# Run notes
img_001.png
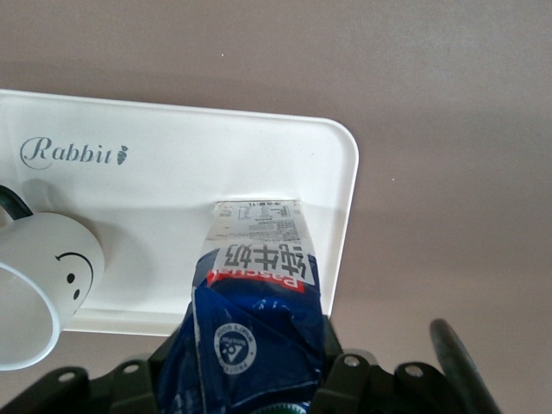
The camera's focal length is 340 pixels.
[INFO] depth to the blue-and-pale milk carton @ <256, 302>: 5 in
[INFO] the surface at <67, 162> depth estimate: 11 in
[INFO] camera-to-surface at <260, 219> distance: 9 in
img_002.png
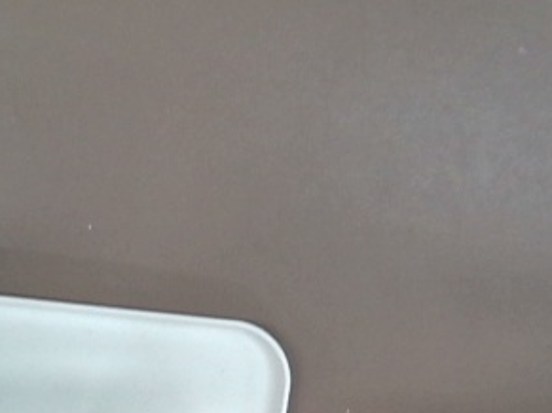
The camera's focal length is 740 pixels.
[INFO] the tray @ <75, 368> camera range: 15 in
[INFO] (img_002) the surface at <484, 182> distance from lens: 16 in
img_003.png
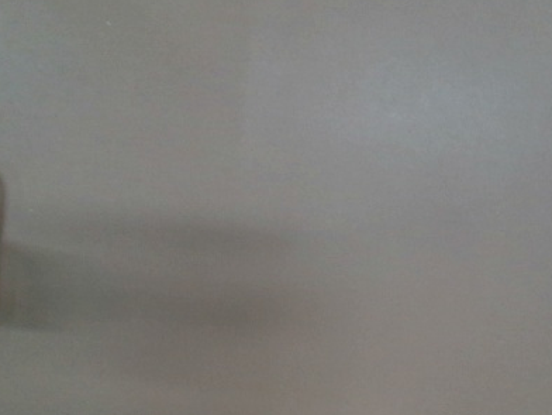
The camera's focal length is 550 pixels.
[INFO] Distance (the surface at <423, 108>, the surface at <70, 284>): 18 in
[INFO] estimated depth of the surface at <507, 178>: 23 in
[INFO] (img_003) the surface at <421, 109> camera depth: 23 in
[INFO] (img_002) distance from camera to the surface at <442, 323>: 16 in
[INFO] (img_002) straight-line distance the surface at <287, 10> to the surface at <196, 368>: 8 in
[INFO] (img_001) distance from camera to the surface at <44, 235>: 10 in
